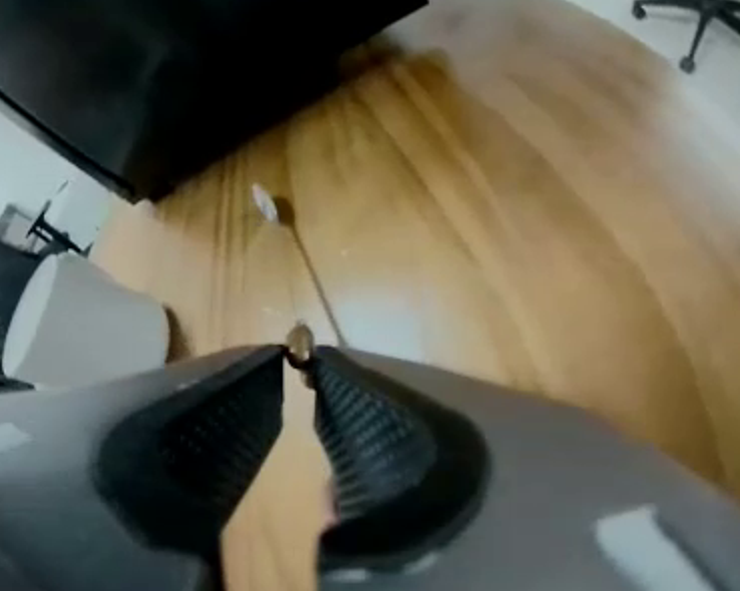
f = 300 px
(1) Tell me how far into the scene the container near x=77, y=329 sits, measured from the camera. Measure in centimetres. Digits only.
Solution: 12.3
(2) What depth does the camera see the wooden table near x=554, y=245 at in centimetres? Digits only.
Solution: 12.4
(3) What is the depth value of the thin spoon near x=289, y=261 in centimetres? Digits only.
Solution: 17.3
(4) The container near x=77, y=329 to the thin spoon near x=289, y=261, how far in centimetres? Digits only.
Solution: 13.0
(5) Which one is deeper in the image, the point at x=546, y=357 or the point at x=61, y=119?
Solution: point at x=61, y=119
